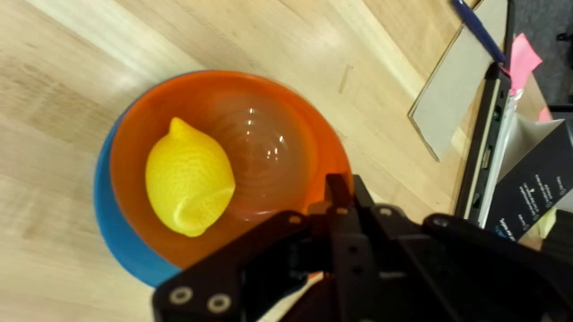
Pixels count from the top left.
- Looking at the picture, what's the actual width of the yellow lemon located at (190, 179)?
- Looks like 4.7 centimetres.
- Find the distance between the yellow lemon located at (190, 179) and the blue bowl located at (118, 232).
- Roughly 4.7 centimetres in a straight line.
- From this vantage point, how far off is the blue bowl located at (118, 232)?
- The camera is 16.4 centimetres from the blue bowl located at (118, 232).
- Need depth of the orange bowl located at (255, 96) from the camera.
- It's roughly 17.1 centimetres from the lens.
